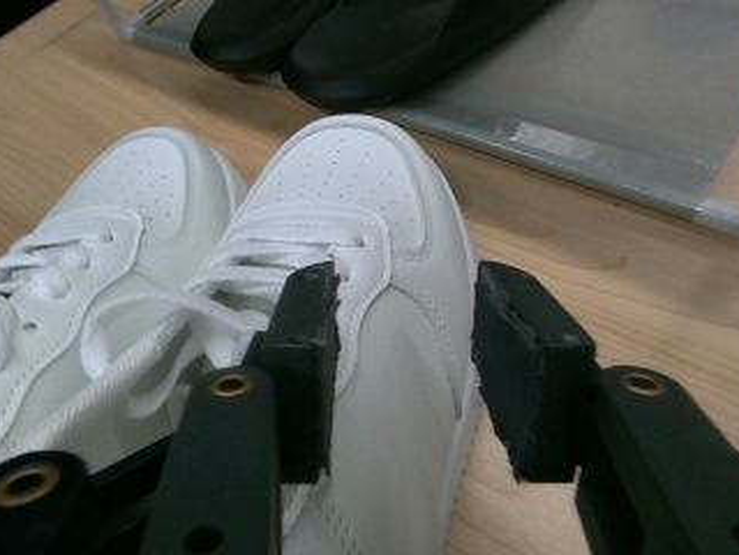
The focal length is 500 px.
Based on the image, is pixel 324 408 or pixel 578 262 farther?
pixel 578 262

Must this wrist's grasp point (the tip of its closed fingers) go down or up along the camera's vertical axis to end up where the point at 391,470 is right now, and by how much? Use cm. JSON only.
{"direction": "down", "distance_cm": 3.7}

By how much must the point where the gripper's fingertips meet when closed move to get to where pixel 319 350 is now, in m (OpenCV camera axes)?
(-0.015, 0.004, -0.038)

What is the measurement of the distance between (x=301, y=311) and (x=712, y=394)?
0.537 feet

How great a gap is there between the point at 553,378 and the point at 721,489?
2.5 cm

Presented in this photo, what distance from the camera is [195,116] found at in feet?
1.111

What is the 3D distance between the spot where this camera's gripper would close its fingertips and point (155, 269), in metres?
0.106

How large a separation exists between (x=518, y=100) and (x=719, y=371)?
0.542ft

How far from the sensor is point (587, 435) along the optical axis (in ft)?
0.245

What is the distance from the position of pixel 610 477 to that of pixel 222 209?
18.8 cm

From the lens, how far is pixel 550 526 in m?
0.163

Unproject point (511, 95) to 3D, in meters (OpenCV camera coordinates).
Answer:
(0.078, -0.100, 0.275)

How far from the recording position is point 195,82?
0.363m

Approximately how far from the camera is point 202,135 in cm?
32.5

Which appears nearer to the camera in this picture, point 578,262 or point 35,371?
point 35,371

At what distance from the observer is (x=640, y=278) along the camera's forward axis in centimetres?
20.5

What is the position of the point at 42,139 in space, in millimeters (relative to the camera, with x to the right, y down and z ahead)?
(-240, -101, 364)

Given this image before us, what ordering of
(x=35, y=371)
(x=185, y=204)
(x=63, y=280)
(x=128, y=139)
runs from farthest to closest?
1. (x=128, y=139)
2. (x=185, y=204)
3. (x=63, y=280)
4. (x=35, y=371)

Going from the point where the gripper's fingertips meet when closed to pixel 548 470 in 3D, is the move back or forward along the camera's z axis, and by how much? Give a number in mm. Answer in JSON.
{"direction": "back", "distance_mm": 34}

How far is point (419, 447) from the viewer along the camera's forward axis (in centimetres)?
13.3

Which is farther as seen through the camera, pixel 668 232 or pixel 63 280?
pixel 668 232

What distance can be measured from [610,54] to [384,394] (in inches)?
10.17

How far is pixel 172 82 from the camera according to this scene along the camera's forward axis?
0.370m

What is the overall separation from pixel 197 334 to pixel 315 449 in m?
0.060

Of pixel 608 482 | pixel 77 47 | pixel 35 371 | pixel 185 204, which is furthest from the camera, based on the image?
pixel 77 47

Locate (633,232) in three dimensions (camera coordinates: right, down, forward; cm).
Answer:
(11.5, -2.0, 21.8)

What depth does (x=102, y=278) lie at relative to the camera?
163 mm
